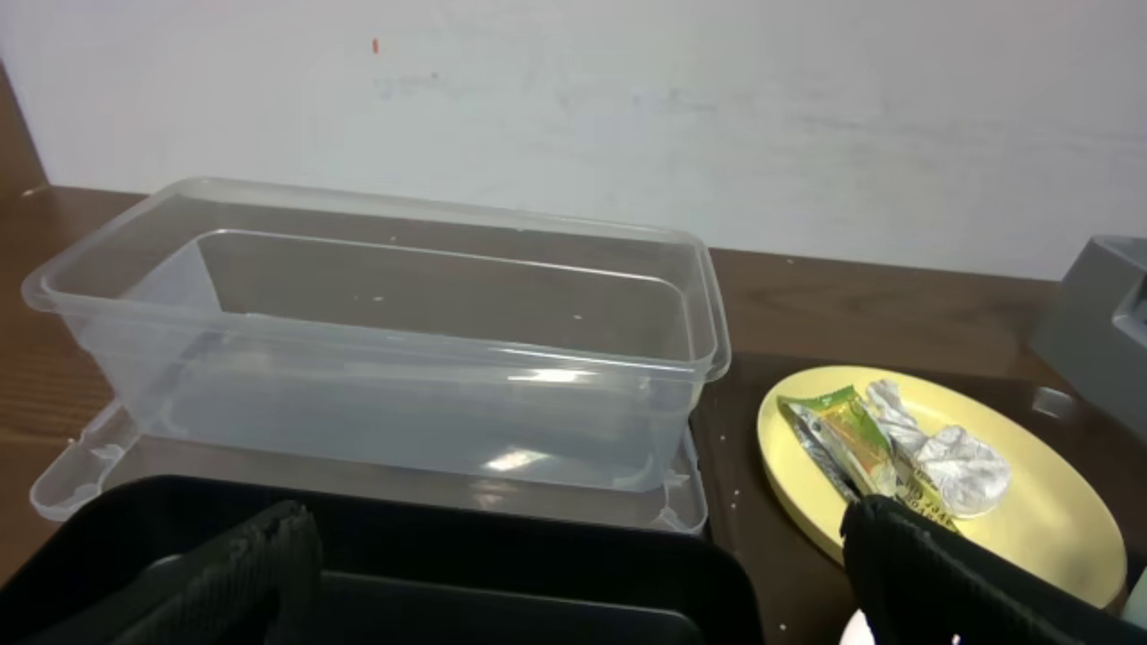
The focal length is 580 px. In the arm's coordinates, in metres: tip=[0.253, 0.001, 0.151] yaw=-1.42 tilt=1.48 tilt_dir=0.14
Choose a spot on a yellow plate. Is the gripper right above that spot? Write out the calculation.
Yellow plate: pixel (1049, 529)
Spot straight below the gripper: below the picture
Gap right in the picture ~ 0.278 m
Gap up in the picture ~ 0.148 m
Picture right, in the arm's axes = (cos(yaw), sin(yaw)) = (cos(-1.42), sin(-1.42)) = (0.150, -0.989)
Picture up, in the arm's axes = (-sin(yaw), cos(yaw)) = (0.989, 0.150)
Move = gap right * picture right + gap up * picture up = 0.278 * (0.150, -0.989) + 0.148 * (0.989, 0.150) = (0.188, -0.253) m
New position = tip + move = (0.253, 0.001) + (0.188, -0.253) = (0.441, -0.252) m
Distance to move = sqrt(0.188**2 + (-0.253)**2) = 0.315 m
Lined up (within 0.02 m)? 0.315 >= 0.02, so no
